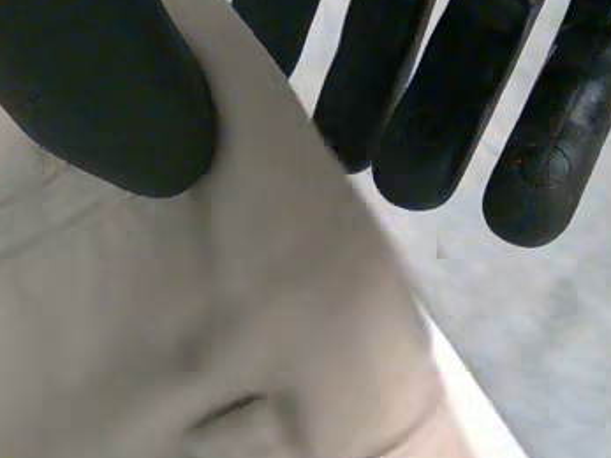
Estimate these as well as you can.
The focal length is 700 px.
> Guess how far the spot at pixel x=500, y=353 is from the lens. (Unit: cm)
62.3 cm.
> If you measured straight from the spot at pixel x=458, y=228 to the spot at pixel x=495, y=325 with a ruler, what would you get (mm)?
97 mm.
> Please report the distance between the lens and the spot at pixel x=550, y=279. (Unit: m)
0.605 m.
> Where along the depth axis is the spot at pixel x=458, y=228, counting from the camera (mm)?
660 mm.
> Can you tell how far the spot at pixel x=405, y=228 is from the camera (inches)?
27.3 in.
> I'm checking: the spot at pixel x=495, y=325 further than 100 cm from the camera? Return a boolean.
False
